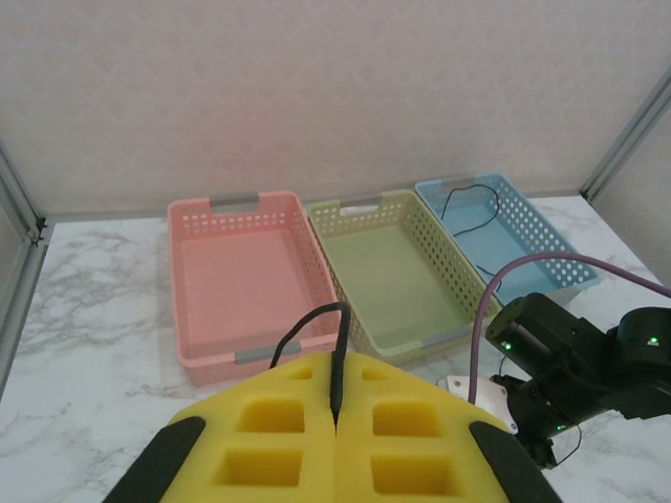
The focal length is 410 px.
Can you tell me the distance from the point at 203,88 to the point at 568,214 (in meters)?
0.80

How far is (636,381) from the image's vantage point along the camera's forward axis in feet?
1.04

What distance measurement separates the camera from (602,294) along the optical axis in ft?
2.46

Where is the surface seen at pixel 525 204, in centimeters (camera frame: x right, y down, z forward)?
(36.7, -8.8, 77.7)

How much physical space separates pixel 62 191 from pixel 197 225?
0.796ft

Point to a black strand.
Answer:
(338, 357)

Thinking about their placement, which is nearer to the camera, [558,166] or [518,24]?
[518,24]

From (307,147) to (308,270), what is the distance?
0.23m

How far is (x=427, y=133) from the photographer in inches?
30.15

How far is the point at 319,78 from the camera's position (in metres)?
0.64

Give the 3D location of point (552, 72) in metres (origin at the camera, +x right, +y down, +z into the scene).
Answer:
(0.392, -0.319, 0.726)

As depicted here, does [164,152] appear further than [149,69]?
Yes

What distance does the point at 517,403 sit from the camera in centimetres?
42.2

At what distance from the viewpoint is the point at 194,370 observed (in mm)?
484

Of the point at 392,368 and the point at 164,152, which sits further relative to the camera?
the point at 164,152

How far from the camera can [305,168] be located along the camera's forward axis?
766mm

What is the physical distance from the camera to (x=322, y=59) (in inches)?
24.10

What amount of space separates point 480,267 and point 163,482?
2.487ft
